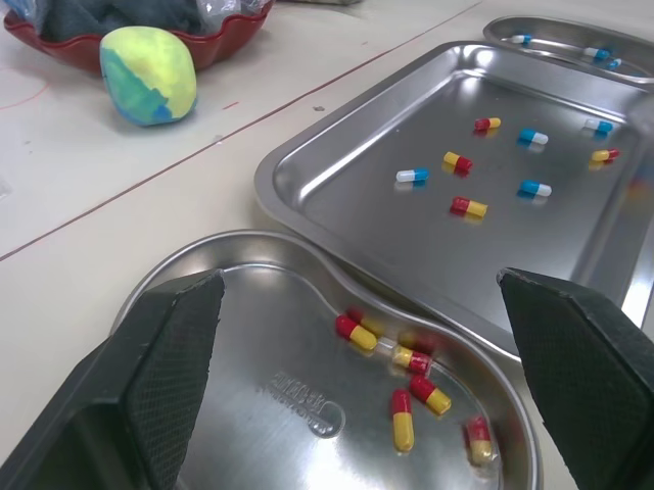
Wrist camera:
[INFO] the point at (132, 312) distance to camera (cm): 7.2
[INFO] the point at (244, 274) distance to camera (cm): 21.1
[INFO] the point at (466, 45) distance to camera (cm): 38.1
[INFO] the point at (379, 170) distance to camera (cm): 28.1
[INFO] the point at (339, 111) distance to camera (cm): 29.3
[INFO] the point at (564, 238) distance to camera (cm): 23.9
